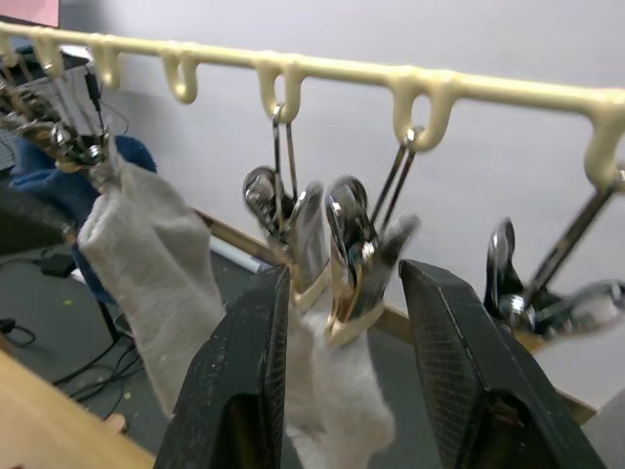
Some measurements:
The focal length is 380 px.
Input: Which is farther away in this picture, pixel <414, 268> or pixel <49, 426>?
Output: Pixel <49, 426>
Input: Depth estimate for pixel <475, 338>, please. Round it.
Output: 7 centimetres
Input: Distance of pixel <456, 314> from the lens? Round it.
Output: 7 centimetres
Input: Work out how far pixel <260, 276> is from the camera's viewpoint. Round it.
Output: 9 centimetres
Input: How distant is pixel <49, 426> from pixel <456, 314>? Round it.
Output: 33 centimetres
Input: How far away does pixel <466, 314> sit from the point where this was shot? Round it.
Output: 7 centimetres
